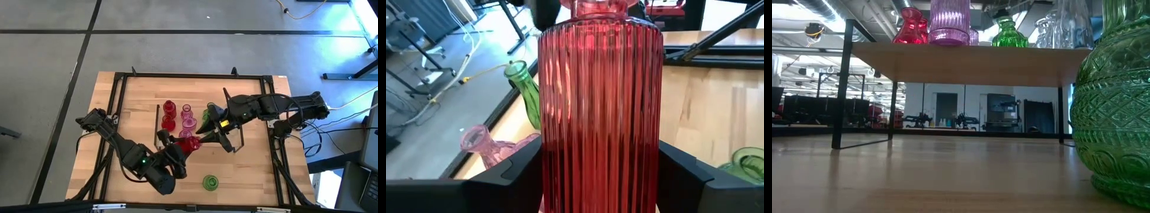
Please verify whether the lens is less than 0.04 m from the red ribbed vase near (601, 106). Answer: no
Please verify whether the lens is less than 1 m from the spot at (440, 128). Answer: no
Please verify whether the lens is less than 0.79 m from the spot at (716, 128). Answer: yes
Please verify whether the lens is less than 0.04 m from the spot at (629, 72). Answer: no
Please verify whether the lens is less than 1 m from the spot at (399, 20). Answer: no
Please verify whether the lens is less than 4 m from the spot at (446, 73). Answer: yes
Depth of the spot at (517, 15) from the viewer (m)? Answer: Somewhere near 3.46 m.
